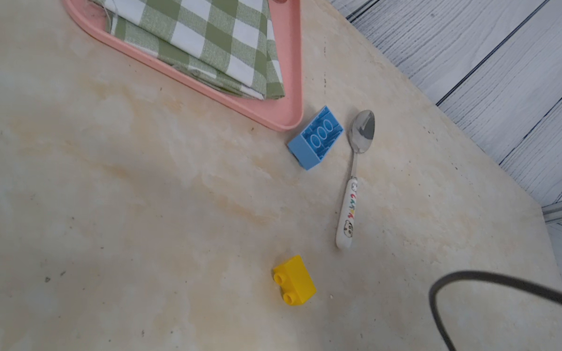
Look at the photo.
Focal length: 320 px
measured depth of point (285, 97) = 34 centimetres
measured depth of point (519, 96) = 64 centimetres
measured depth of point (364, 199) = 37 centimetres
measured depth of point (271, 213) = 27 centimetres
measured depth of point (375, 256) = 35 centimetres
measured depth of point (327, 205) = 33 centimetres
